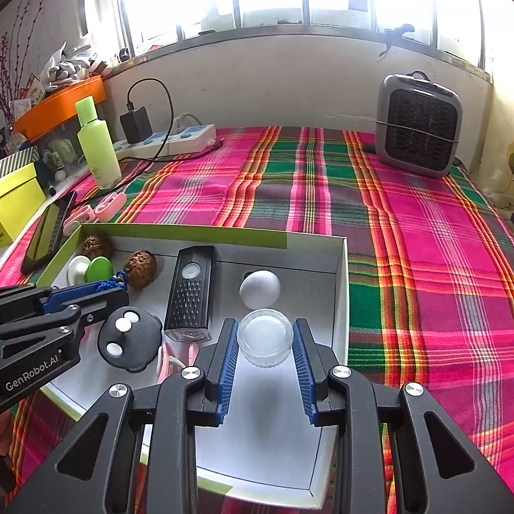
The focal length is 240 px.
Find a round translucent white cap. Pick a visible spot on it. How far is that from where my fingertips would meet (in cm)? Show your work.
Where the fingertips would meet: at (264, 332), depth: about 12.9 cm
Round translucent white cap: at (265, 332), depth: about 11.4 cm
Ahead = object depth - fingertip depth = 11.4 - 12.9 = -1.5 cm
Right of the fingertips: about 0.0 cm
Down from the fingertips: about -0.4 cm
Total distance = sqrt(ahead^2 + right^2 + down^2) = sqrt((-1.5)^2 + 0.0^2 + (-0.4)^2) = 1.6 cm
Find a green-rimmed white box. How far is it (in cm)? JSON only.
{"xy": [267, 456], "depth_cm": 9.6}
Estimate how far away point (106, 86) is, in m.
0.411
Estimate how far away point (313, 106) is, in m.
0.427
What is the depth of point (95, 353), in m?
0.139
